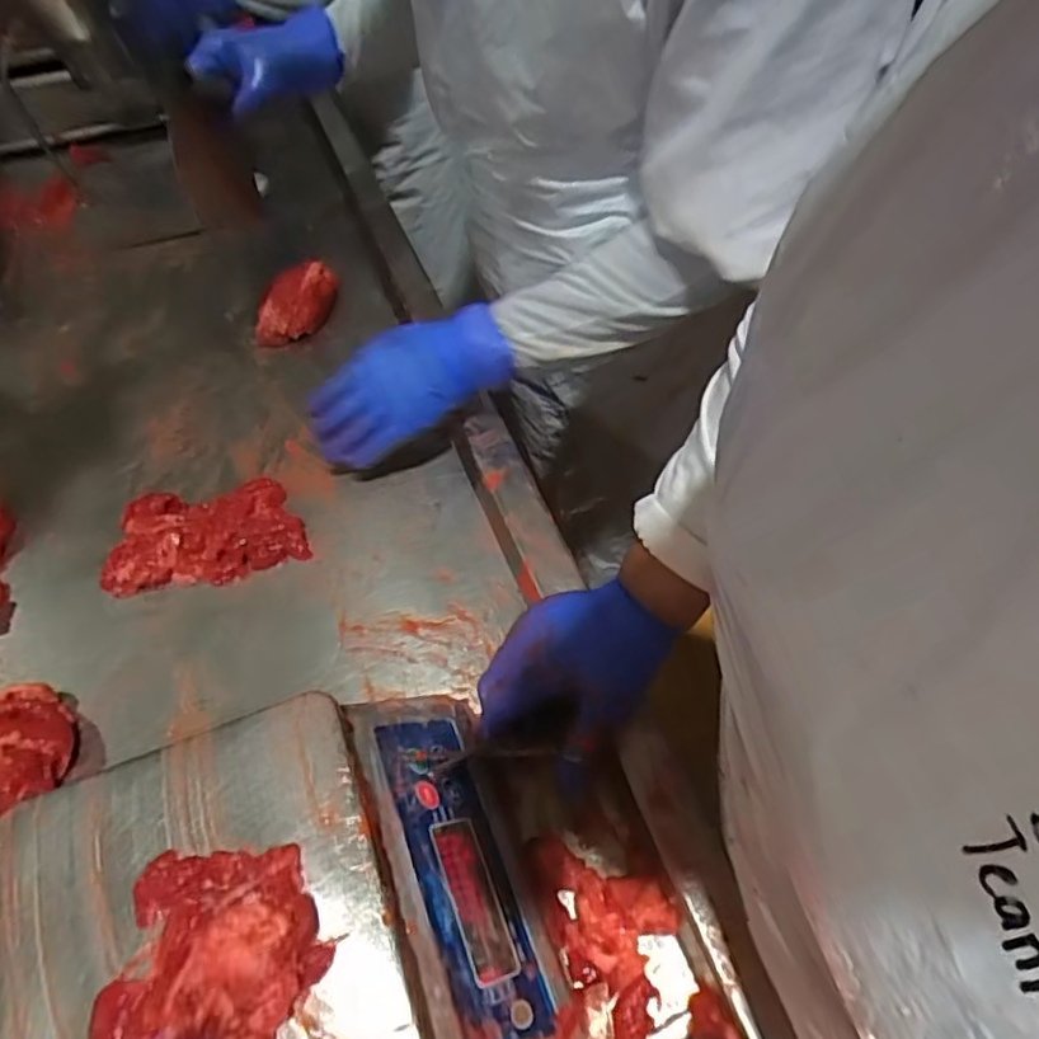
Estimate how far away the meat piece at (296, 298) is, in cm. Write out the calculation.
Edge pixels: (319, 260), (275, 347)
Physical size ≈ 9.9 cm
Size in pixels = sqrt((319 - 275)^2 + (347 - 260)^2) = 97 px
Focal length ≈ 720 px
Distance from the camera = focal length * physical size / size in pixels = 720 * 9.9 / 97 = 73.5 cm
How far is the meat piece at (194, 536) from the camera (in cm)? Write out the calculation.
Edge pixels: (100, 573), (309, 542)
Physical size ≈ 17.9 cm
Size in pixels = sqrt((309 - 100)^2 + (573 - 542)^2) = 211 px
Distance from the camera = focal length * physical size / size in pixels = 720 * 17.9 / 211 = 61.1 cm
